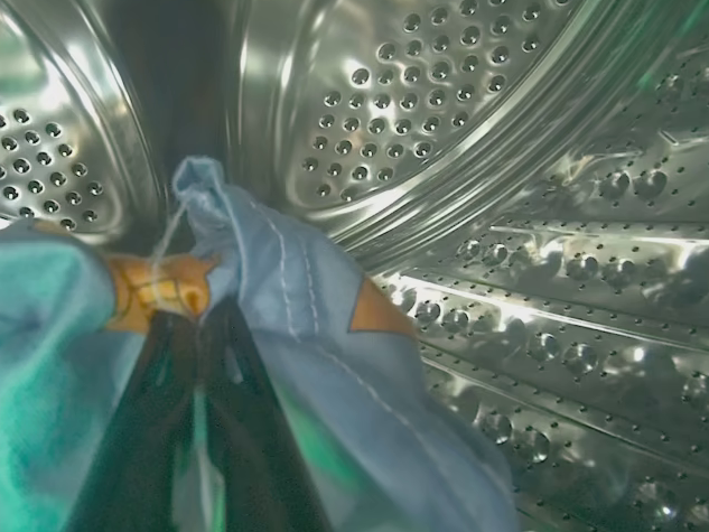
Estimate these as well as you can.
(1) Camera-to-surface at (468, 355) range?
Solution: 28.3 cm
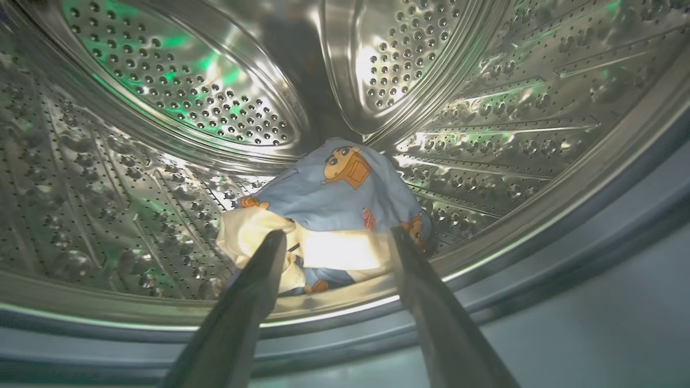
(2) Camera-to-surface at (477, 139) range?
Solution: 25.9 cm
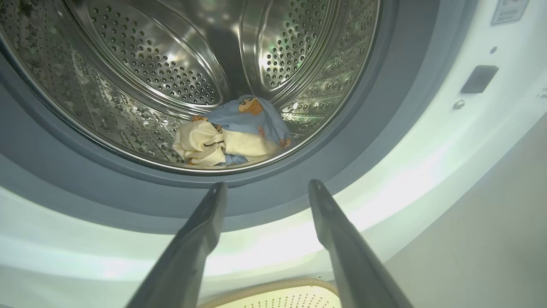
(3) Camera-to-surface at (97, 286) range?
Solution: 22.0 cm
